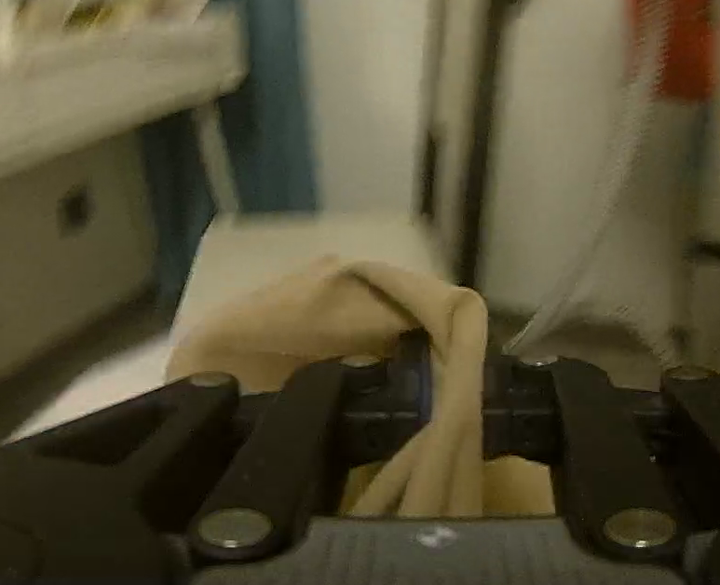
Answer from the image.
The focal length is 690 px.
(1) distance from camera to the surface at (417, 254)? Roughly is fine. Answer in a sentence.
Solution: It's roughly 3 ft from the lens.
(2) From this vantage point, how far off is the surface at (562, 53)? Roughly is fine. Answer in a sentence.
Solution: The depth is 4 ft.
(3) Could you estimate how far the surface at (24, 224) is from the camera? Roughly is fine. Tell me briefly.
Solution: Approximately 5 ft.
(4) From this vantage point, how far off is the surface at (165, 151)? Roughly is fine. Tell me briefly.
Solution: 5 ft.
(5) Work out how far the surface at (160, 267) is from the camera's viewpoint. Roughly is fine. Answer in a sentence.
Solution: That's 6 ft.
